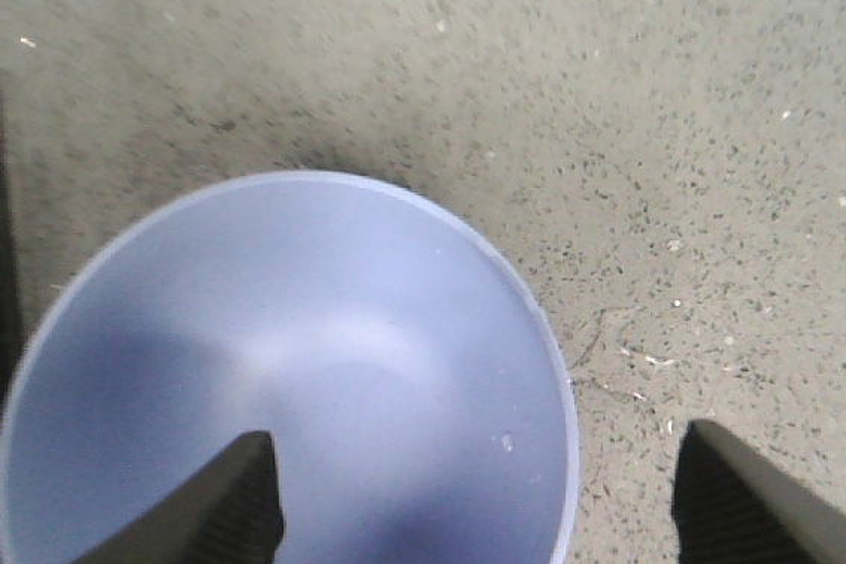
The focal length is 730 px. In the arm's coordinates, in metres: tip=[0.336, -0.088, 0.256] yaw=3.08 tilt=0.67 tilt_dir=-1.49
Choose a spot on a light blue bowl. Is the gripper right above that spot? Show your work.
Light blue bowl: at (320, 309)
Spot straight below the gripper: (525, 490)
Offset right in the picture: about -0.071 m
Offset up in the picture: about 0.065 m
Picture right, in the arm's axes = (cos(yaw), sin(yaw)) = (cos(3.08), sin(3.08)) = (-0.998, 0.062)
Picture up, in the arm's axes = (-sin(yaw), cos(yaw)) = (-0.062, -0.998)
Move = offset right * picture right + offset up * picture up = -0.071 * (-0.998, 0.062) + 0.065 * (-0.062, -0.998) = (0.067, -0.069) m
Goal = tip + move = (0.336, -0.088) + (0.067, -0.069) = (0.403, -0.157) m
Distance to move = sqrt(0.067^2 + (-0.069)^2) = 0.096 m
Lined up (within 0.02 m)? 0.096 >= 0.02, so no
